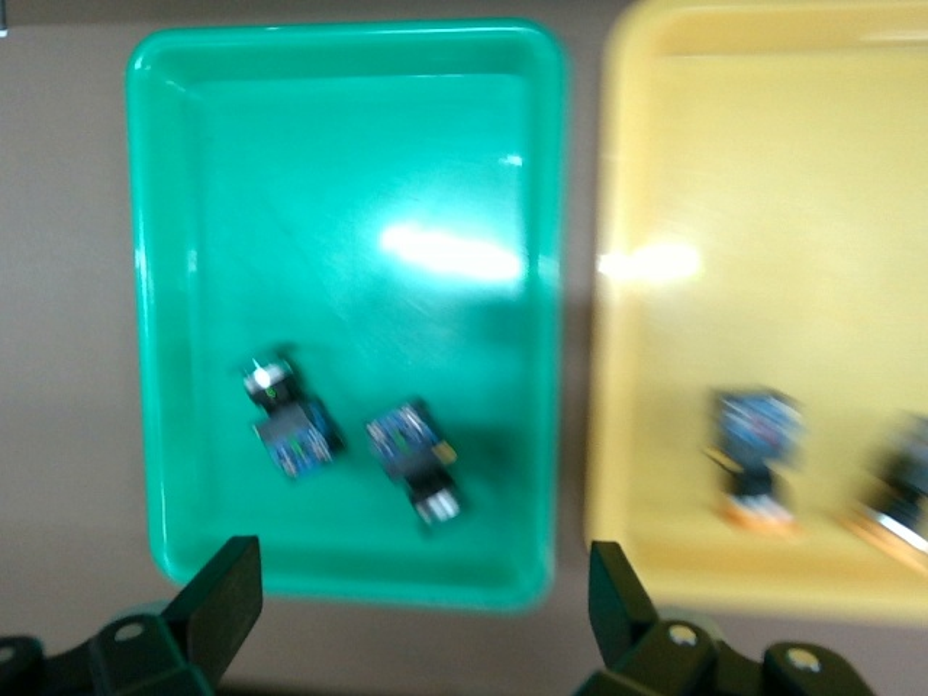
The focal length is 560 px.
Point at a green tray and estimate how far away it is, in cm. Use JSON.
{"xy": [345, 184], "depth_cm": 34.1}
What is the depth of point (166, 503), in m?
0.357
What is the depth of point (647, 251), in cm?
32.7
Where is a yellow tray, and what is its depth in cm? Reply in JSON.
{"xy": [764, 173], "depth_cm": 31.6}
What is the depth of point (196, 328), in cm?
36.1
